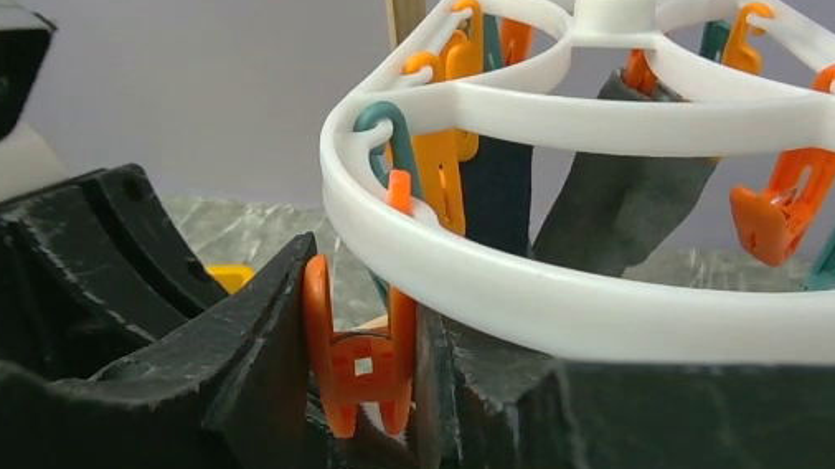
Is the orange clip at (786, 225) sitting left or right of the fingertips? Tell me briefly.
Right, I think.
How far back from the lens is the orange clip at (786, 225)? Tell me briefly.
Maybe 17.9cm.
